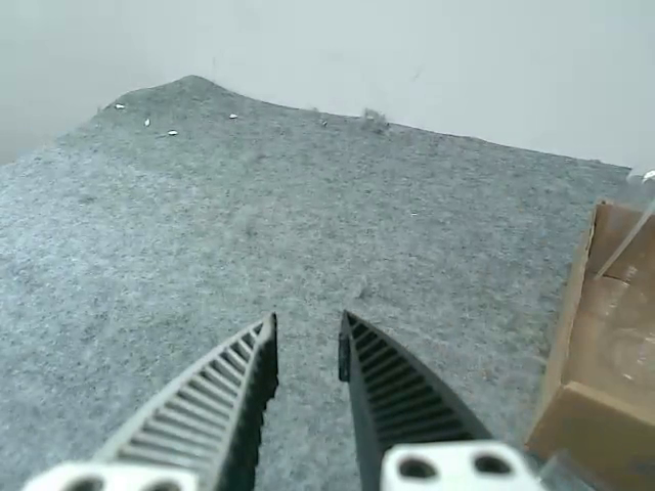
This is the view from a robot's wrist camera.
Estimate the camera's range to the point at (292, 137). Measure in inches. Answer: 18.1 inches
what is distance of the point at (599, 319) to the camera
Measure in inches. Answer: 11.1 inches
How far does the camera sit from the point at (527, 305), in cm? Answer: 29.8 centimetres
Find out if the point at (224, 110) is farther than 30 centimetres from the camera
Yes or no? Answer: yes
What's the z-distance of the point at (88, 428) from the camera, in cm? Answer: 24.6 centimetres
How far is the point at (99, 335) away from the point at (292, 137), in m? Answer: 0.260 metres
